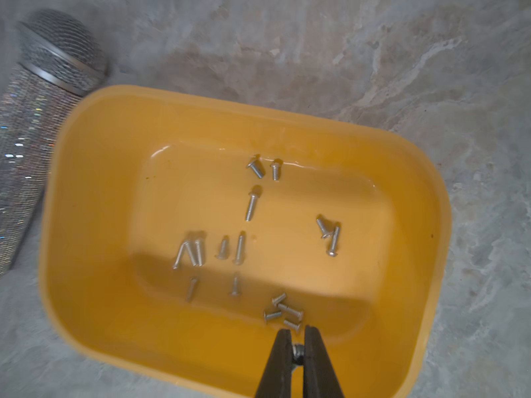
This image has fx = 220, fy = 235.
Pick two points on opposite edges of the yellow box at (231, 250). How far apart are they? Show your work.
True size ≈ 25.1 cm
Edges: (43, 216), (439, 288)
Apparent size = √((439 − 43)² + (288 − 216)²) = 402 px
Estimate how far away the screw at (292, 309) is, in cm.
18.7
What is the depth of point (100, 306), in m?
0.179
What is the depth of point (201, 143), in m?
0.199
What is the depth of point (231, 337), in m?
0.193
